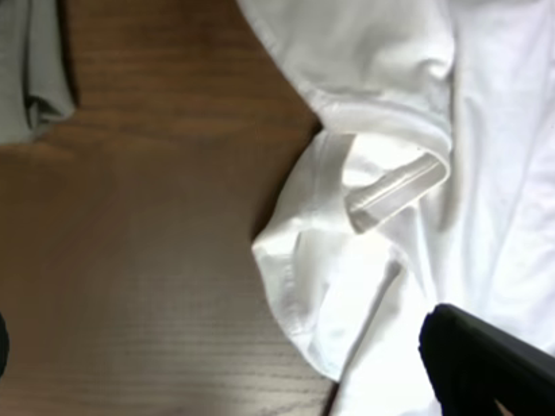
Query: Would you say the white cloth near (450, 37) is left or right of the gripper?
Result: Right.
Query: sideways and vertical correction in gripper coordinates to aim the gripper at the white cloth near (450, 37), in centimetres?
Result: Right: 13.9 cm; up: 3.1 cm.
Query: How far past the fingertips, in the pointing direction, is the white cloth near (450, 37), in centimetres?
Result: 19.6 cm.
